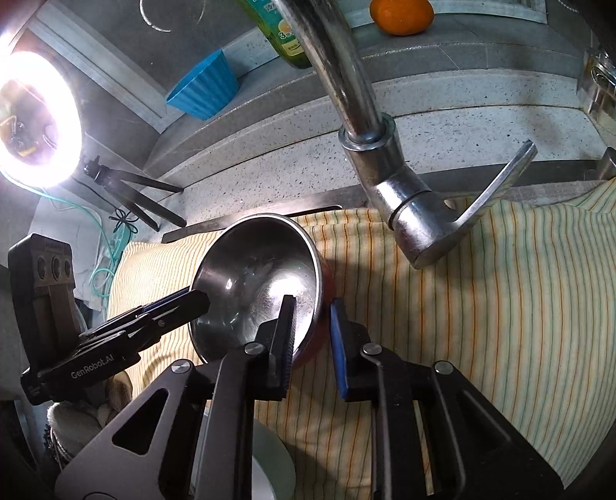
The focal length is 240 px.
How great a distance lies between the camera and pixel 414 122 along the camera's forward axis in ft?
0.748

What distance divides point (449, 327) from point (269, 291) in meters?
0.130

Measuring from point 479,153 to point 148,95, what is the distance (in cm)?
56.0

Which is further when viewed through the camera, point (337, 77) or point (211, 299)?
point (211, 299)

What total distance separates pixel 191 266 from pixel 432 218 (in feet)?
0.856

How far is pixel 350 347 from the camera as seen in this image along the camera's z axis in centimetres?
8.1

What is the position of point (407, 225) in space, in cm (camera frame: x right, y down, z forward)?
(5.6, -1.0, 12.7)

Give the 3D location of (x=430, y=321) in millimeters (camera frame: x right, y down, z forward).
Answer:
(77, 50, 131)

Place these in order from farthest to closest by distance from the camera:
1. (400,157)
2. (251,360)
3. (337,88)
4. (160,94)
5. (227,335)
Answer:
1. (160,94)
2. (227,335)
3. (400,157)
4. (337,88)
5. (251,360)

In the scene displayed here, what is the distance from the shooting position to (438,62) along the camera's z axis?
0.168 m

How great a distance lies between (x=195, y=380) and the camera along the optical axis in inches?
2.43

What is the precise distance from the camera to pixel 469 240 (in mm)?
133

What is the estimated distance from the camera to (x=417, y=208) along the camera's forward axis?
12.2 centimetres

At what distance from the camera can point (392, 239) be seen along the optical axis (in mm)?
161

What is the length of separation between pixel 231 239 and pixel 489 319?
188 mm

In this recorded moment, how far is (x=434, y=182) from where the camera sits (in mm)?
192

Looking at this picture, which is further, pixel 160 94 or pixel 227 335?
pixel 160 94

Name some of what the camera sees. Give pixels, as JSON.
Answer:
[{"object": "ring light", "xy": [38, 119]}]
